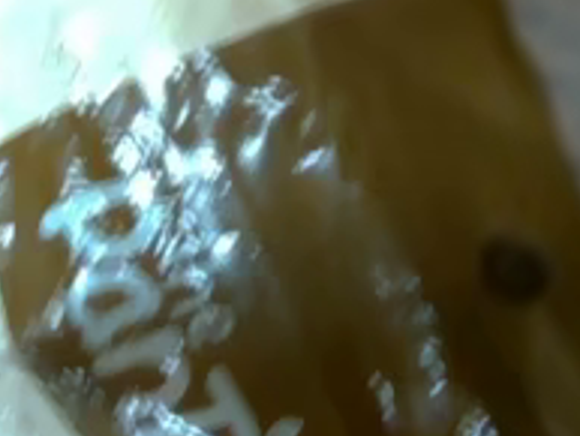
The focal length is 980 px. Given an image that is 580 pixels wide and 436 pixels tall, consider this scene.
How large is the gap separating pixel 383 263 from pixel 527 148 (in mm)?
21

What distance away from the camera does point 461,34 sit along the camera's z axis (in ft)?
0.358

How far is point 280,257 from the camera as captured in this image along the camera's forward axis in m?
0.120

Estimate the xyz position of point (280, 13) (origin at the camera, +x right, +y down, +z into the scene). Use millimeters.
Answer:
(-1, -24, 114)

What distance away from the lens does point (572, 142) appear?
0.353 feet

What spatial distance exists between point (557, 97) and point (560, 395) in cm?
3.4

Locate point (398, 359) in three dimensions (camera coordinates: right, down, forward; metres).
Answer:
(0.013, 0.017, 0.118)

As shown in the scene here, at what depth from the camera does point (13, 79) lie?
12.8cm

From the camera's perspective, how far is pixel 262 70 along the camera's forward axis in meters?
0.116

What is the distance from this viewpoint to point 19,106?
12.8cm

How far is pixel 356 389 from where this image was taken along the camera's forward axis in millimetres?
120

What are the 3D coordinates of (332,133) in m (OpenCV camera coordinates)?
(0.005, -0.010, 0.115)

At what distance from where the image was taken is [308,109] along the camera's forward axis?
11.5 centimetres

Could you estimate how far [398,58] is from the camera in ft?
0.366
